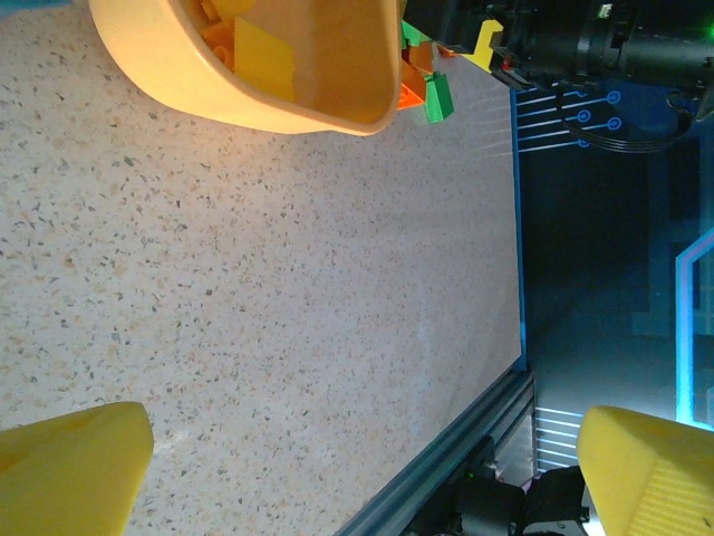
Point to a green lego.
x=437, y=98
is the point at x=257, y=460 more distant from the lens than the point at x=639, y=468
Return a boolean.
true
